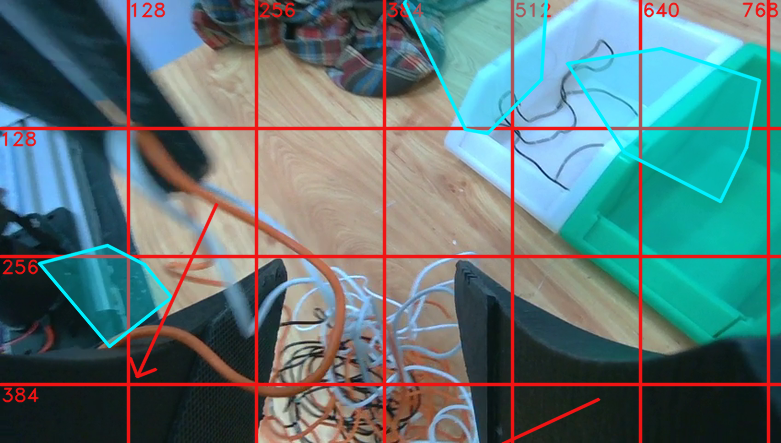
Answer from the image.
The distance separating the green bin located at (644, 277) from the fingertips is 8 inches.
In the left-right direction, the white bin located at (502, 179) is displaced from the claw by 4 inches to the right.
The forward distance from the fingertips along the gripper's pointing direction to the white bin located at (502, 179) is 6 inches.
